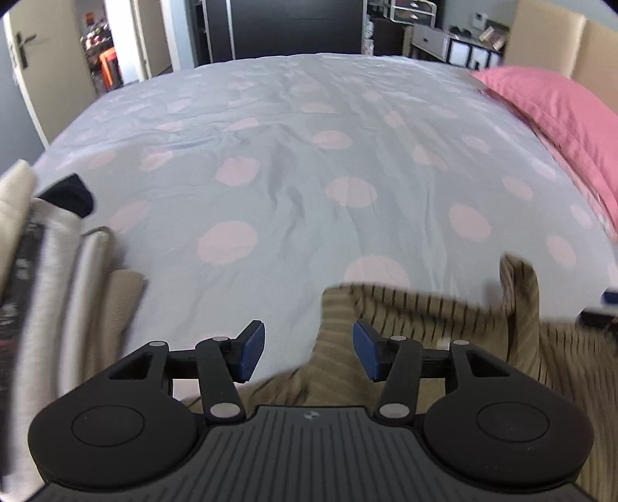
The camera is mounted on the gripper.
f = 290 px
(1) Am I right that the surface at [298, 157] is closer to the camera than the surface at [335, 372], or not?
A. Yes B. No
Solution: B.
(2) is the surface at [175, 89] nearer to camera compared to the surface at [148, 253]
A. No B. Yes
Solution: A.
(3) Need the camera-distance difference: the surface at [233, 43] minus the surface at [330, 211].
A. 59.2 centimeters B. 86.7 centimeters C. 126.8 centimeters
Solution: C.
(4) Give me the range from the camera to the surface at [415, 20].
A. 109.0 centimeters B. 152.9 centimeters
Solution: B.
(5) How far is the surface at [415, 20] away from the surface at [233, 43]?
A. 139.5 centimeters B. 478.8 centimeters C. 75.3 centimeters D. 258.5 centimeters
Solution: A.
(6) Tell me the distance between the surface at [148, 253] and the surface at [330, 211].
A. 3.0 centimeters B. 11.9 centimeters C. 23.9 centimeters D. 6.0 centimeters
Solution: C.
